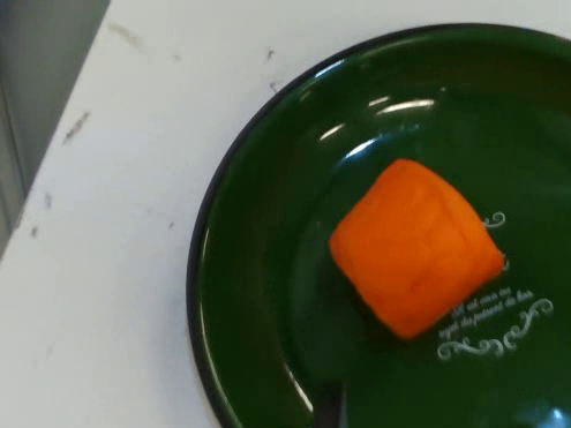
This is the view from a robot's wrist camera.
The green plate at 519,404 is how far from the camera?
28 centimeters

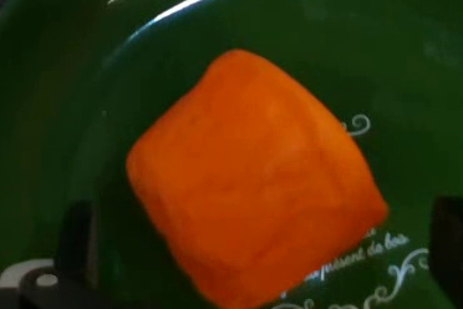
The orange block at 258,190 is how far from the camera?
18 centimeters

